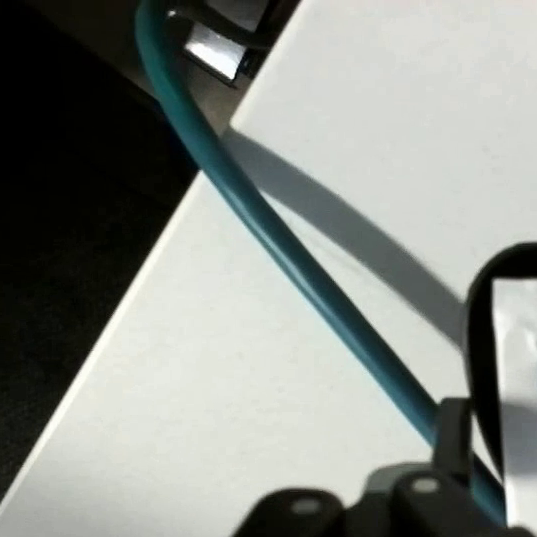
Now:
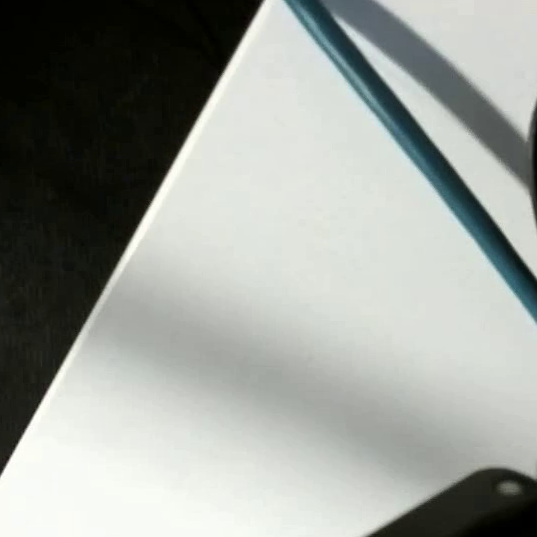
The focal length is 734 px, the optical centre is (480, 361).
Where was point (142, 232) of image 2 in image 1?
[49, 434]
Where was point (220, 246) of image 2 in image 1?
[138, 448]
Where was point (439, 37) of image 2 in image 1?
[384, 217]
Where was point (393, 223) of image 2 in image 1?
[337, 418]
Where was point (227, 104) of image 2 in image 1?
[149, 292]
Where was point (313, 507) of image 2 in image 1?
out of view
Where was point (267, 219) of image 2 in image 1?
[192, 416]
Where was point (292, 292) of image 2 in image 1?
[220, 498]
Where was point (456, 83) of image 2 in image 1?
[404, 265]
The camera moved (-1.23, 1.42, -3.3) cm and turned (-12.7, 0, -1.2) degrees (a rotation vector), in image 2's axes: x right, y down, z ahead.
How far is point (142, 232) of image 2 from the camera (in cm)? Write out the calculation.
Match in image 1: (49, 434)
Lens distortion: small
Without the rotation = (49, 434) rotated by (12.7, 0, 1.2) degrees = (48, 261)
Shift in x = 48 - 142 = -94 px
Pixels from centre = 48 - 480 = -432 px
Depth = (focal length × move right - pixels from centre × move ahead) / shift = (734 × (-1.23) - (-432) × (-3.3)) / (-94) = (-902.82 - 1425.6) / (-94) = -2328.42 / (-94) = 24.8 cm
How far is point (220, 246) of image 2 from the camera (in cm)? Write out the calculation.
Match in image 1: (138, 448)
Lens distortion: small
Without the rotation = (138, 448) rotated by (12.7, 0, 1.2) degrees = (138, 277)
Shift in x = 138 - 220 = -82 px
Pixels from centre = 138 - 480 = -342 px
Depth = (focal length × move right - pixels from centre × move ahead) / shift = (734 × (-1.23) - (-342) × (-3.3)) / (-82) = (-902.82 - 1128.6) / (-82) = -2031.42 / (-82) = 24.8 cm
